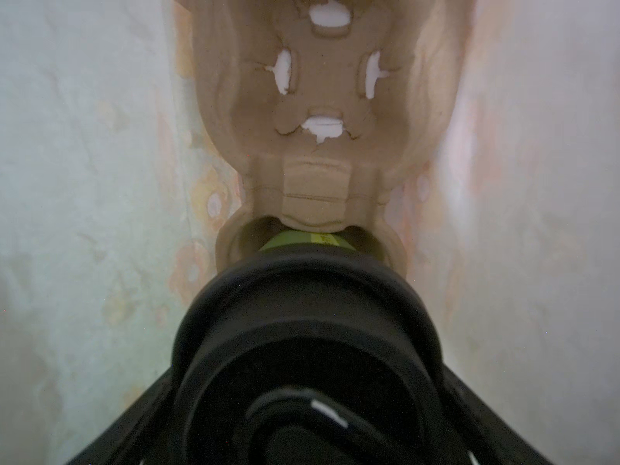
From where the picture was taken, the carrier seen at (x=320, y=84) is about 136 millimeters away.
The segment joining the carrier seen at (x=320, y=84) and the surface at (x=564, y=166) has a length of 150 millimeters.
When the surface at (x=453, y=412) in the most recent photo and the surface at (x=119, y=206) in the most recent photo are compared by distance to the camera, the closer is the surface at (x=453, y=412) in the most recent photo.
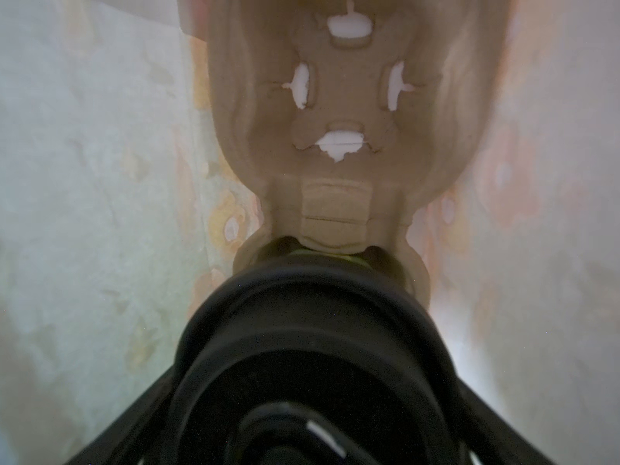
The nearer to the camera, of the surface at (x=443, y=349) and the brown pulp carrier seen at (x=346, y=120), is the surface at (x=443, y=349).
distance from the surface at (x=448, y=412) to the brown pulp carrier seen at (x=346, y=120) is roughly 109 millimeters
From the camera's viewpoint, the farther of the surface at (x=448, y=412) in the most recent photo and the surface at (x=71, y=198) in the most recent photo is the surface at (x=71, y=198) in the most recent photo.
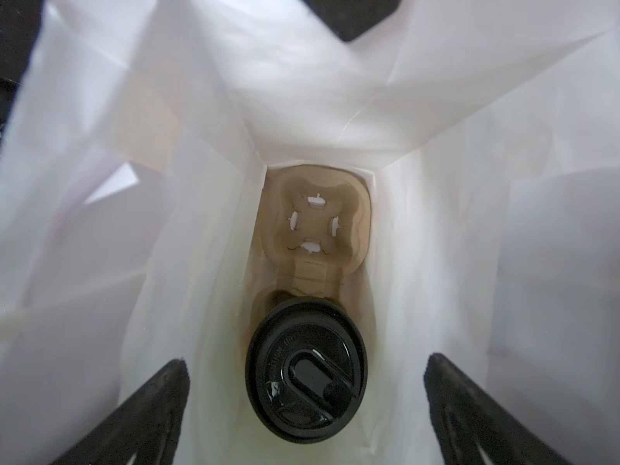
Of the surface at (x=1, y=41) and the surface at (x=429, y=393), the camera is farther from the surface at (x=1, y=41).
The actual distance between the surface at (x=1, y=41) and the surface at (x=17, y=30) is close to 13 millimeters.
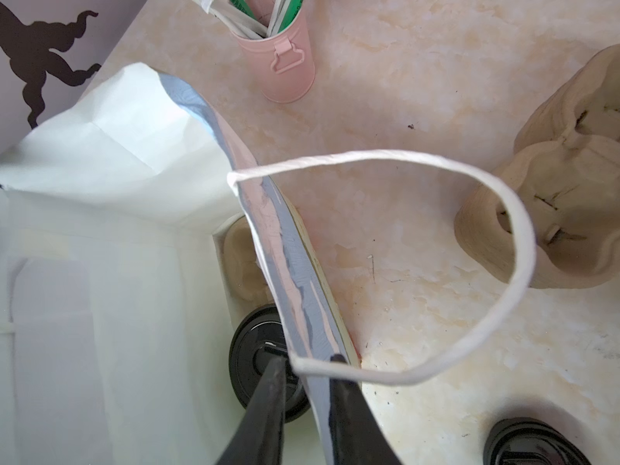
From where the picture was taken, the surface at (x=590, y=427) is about 295 millimeters away.
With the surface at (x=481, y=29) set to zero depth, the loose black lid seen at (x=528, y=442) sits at -86 millimeters.
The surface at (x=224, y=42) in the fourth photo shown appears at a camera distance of 428 millimeters.
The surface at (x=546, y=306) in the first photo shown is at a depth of 194 millimeters.
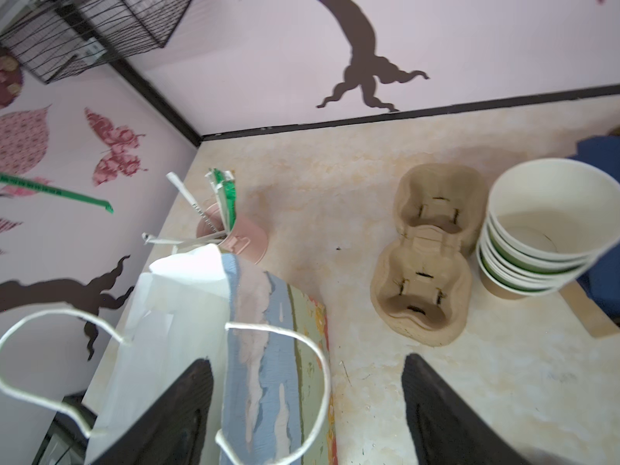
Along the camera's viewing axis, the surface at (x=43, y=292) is 577 millimeters out.
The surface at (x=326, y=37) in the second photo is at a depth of 112 millimeters.
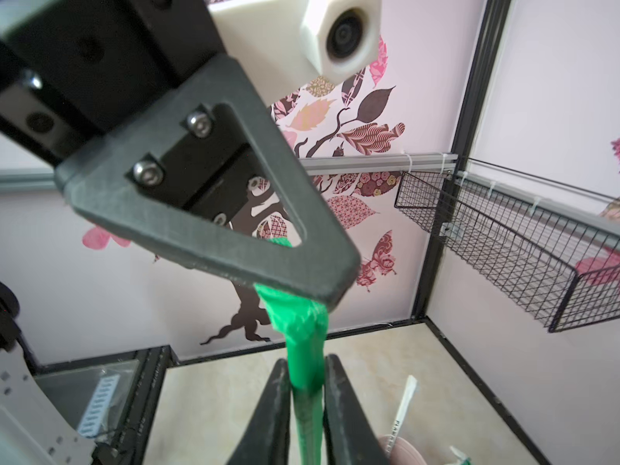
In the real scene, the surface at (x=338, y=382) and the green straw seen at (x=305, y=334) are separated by 21 millimeters, point to point.
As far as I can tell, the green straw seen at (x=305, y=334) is 69 millimeters from the camera.
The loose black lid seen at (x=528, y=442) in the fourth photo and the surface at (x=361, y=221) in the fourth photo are 275 millimeters apart.
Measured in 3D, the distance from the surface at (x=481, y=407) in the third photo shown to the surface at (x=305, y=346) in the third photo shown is 125 millimeters.
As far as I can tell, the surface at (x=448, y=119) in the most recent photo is 608 millimeters from the camera.
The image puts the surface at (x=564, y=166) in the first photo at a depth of 155 millimeters.
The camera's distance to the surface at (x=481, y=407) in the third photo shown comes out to 69 millimeters.
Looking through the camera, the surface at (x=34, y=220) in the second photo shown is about 178 millimeters away.
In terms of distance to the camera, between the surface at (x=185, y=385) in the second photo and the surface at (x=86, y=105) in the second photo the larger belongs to the surface at (x=86, y=105) in the second photo.
